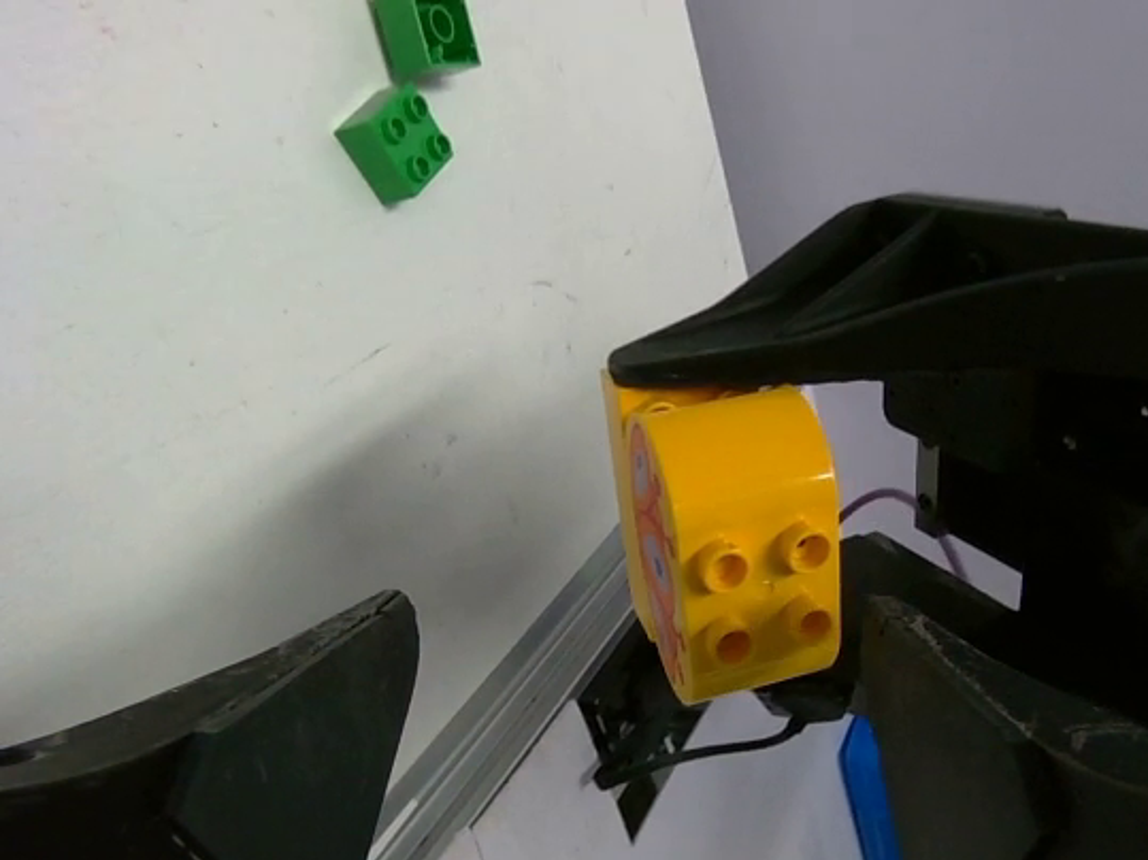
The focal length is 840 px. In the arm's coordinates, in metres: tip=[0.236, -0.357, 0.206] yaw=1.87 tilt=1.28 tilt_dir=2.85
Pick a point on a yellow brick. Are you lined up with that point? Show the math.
Yellow brick: at (735, 533)
Spot straight below the gripper: (77, 586)
Gap right in the picture ~ 0.011 m
Gap up in the picture ~ 0.014 m
Picture right, in the arm's axes = (cos(yaw), sin(yaw)) = (cos(1.87), sin(1.87)) = (-0.295, 0.956)
Picture up, in the arm's axes = (-sin(yaw), cos(yaw)) = (-0.956, -0.295)
Move = gap right * picture right + gap up * picture up = 0.011 * (-0.295, 0.956) + 0.014 * (-0.956, -0.295) = (-0.017, 0.006) m
New position = tip + move = (0.236, -0.357) + (-0.017, 0.006) = (0.219, -0.351) m
Distance to move = sqrt((-0.017)**2 + 0.006**2) = 0.018 m
Lined up (within 0.02 m)? 0.018 < 0.02, so yes
